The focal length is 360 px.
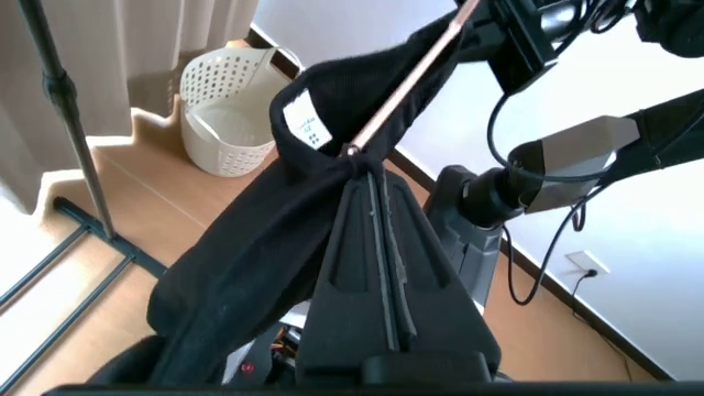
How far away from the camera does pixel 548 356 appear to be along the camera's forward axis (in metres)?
1.815

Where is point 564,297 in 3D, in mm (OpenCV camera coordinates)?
(1220, 556, 2001)

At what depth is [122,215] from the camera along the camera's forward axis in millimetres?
1175

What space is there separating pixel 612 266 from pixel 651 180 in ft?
1.819

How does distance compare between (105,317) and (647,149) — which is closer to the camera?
(647,149)

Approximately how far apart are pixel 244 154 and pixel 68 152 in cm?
50.1

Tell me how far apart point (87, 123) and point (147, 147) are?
26.9 centimetres

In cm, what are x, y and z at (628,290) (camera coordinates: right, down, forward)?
(141.5, 46.5, 178.7)

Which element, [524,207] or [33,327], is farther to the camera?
[33,327]

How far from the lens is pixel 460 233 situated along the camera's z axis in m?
0.580

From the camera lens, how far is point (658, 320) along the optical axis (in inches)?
72.44

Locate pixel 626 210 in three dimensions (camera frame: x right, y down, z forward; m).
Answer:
(1.171, 0.048, 1.491)

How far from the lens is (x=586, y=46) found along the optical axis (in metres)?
1.155

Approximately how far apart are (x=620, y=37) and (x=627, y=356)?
1.920m

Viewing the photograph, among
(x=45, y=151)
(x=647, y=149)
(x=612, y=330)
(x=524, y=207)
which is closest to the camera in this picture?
(x=647, y=149)

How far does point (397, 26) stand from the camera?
4.580ft

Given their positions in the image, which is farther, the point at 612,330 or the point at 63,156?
the point at 612,330

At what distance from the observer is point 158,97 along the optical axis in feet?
4.022

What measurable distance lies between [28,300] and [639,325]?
2.678 meters

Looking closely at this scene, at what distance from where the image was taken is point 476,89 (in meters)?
1.419

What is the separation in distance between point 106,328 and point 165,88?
2.548 feet

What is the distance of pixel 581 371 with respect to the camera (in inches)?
73.57

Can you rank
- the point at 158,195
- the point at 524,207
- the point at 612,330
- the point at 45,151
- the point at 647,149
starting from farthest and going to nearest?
the point at 612,330
the point at 158,195
the point at 45,151
the point at 524,207
the point at 647,149
